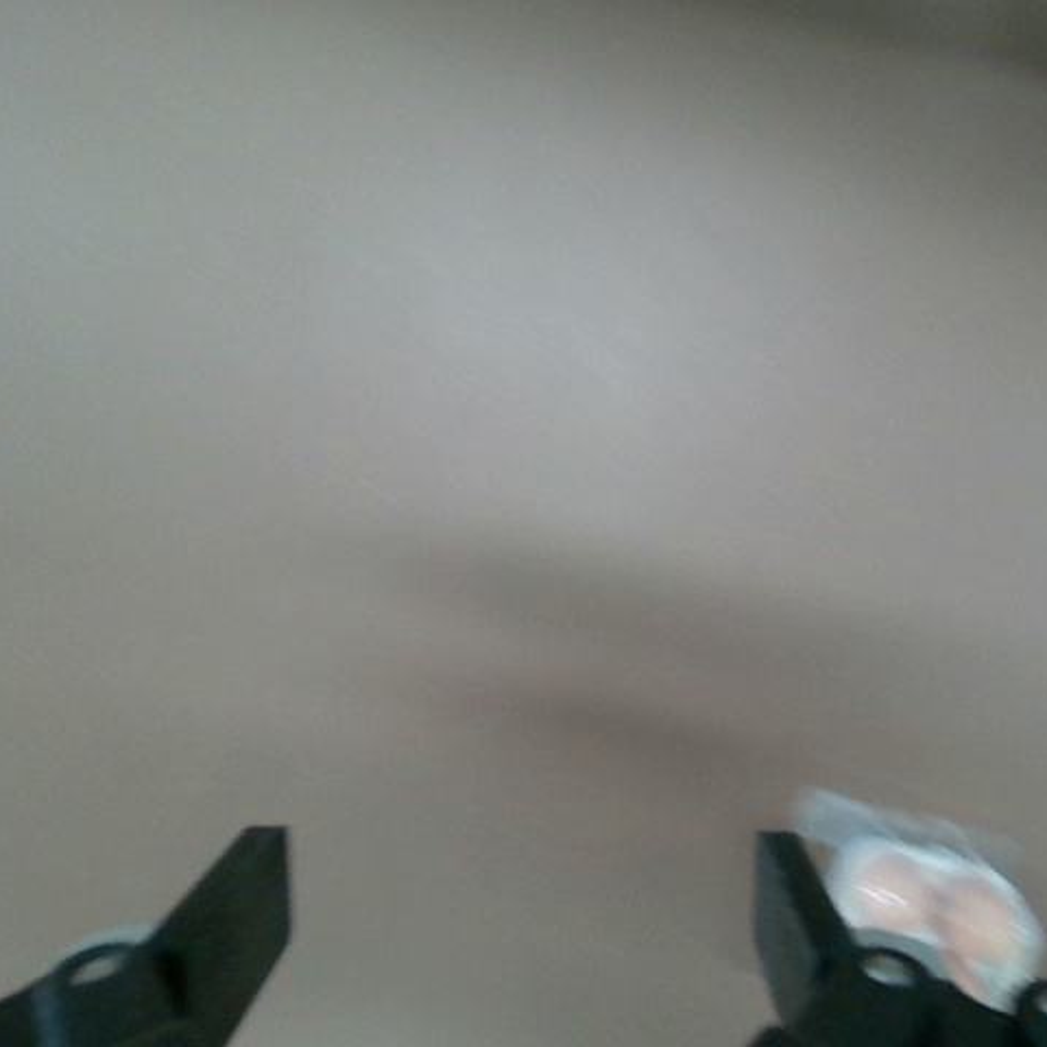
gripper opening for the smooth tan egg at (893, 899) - 4.3 centimeters
